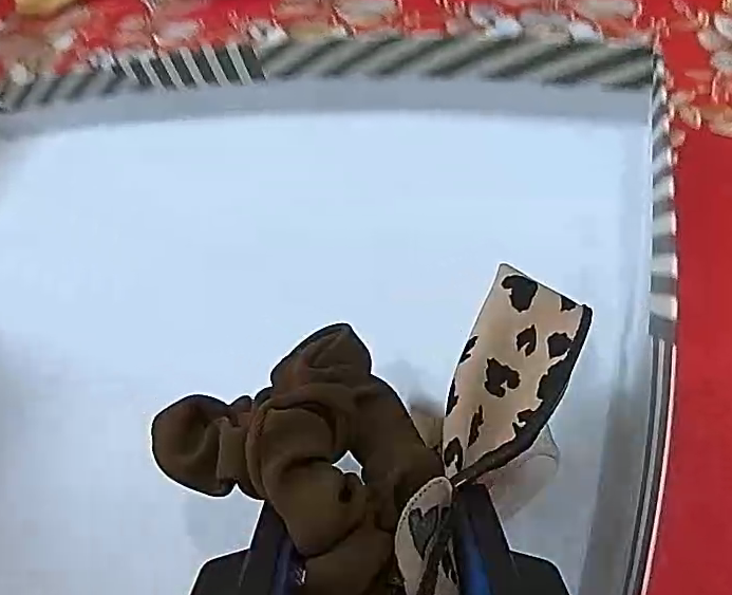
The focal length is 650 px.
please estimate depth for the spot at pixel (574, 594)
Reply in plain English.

About 14.4 centimeters.

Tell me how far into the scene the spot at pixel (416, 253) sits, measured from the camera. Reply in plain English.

That's 20.6 centimeters.

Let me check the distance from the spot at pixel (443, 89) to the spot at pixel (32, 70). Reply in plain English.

Roughly 27.9 centimeters in a straight line.

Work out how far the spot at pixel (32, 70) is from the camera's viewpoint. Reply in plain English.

Roughly 35.5 centimeters from the viewpoint.

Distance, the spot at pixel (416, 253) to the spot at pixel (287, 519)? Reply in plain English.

Estimated: 11.6 centimeters.

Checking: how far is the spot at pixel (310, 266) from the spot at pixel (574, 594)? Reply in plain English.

It comes to 13.0 centimeters.

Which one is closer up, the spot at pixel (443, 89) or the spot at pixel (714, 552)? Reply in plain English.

The spot at pixel (714, 552) is nearer the lens.

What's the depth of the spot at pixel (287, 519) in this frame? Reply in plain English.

Somewhere near 10.8 centimeters.

